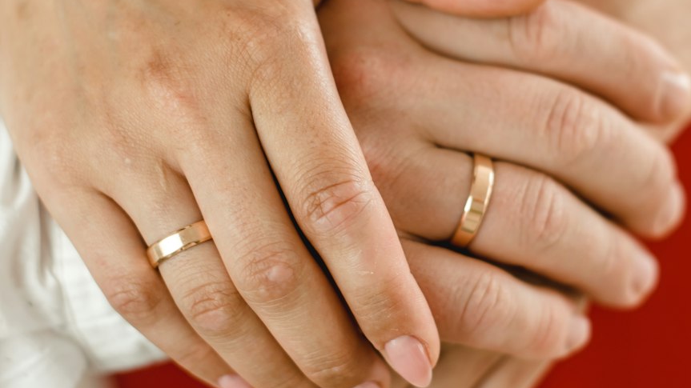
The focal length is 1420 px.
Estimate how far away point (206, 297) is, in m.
0.28
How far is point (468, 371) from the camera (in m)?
0.33
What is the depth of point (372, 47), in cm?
30.7
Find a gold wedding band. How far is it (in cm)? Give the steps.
Location: (475, 202)
Endpoints: (462, 246), (488, 157)
Size in pixels = √((488 - 462)² + (246 - 157)²) = 93 px
Actual size ≈ 2.0 cm
Depth = focal length · actual size / size in pixels = 1420 · 2.0 / 93 = 30.5 cm
